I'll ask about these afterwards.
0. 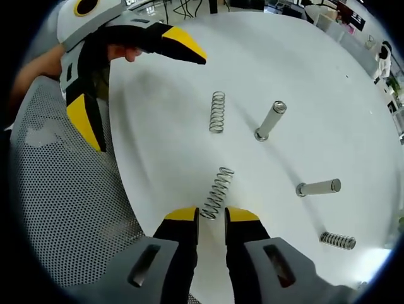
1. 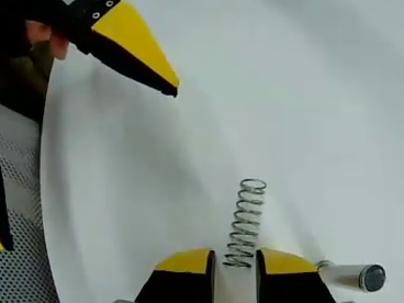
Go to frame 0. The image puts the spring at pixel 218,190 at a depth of 13cm.
